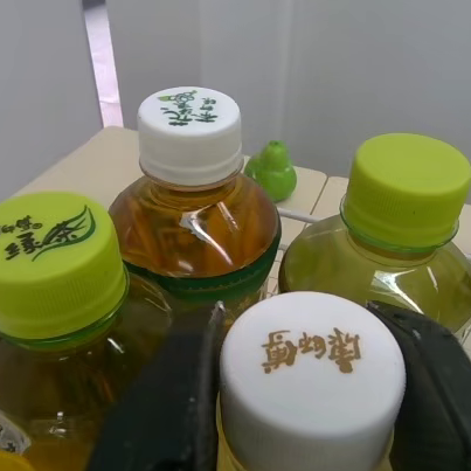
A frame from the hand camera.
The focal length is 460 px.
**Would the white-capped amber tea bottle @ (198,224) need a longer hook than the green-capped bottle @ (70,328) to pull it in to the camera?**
yes

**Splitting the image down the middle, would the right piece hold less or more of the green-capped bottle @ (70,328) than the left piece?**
less

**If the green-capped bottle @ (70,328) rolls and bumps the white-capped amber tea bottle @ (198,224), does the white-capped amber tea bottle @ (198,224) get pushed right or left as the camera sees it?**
right

